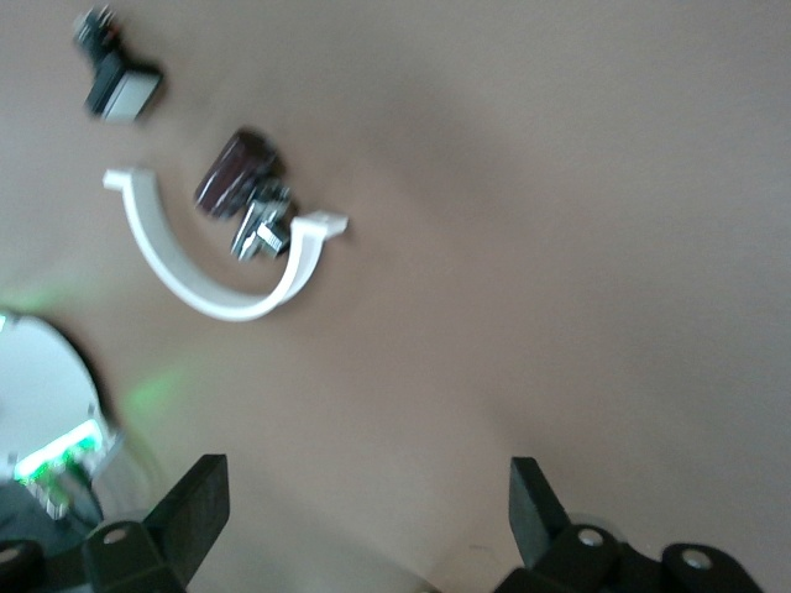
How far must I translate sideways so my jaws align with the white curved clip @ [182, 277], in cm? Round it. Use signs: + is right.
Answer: -16
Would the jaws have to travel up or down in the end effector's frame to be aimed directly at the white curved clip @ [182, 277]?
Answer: up
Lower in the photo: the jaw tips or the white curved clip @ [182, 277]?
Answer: the jaw tips
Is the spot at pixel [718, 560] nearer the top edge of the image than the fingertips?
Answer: no
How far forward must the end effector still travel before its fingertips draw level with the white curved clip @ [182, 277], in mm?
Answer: 213
